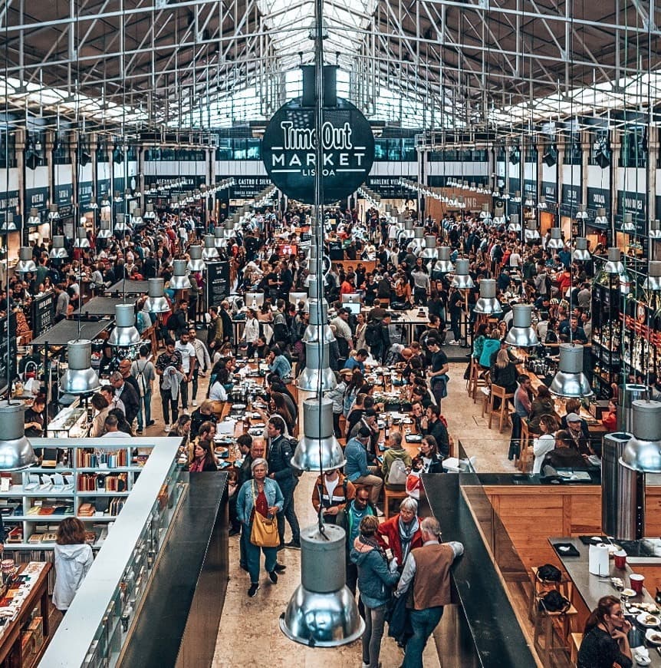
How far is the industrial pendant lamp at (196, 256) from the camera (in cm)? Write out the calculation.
Edges: (196, 244), (196, 272)
Actual span ≈ 39.7 cm
Span in pixels = 272 - 244 = 28 px
Focal length ≈ 1000 px
Depth = focal length · actual span / span in pixels = 1000 · 39.7 / 28 = 1417.9 cm
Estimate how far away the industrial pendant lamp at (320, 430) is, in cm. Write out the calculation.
Edges: (317, 398), (317, 472)
Actual span ≈ 36.8 cm
Span in pixels = 472 - 398 = 74 px
Depth = focal length · actual span / span in pixels = 1000 · 36.8 / 74 = 497.3 cm
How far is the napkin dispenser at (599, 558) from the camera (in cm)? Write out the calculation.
Edges: (599, 542), (599, 577)
Actual span ≈ 22.9 cm
Span in pixels = 577 - 542 = 35 px
Depth = focal length · actual span / span in pixels = 1000 · 22.9 / 35 = 654.3 cm
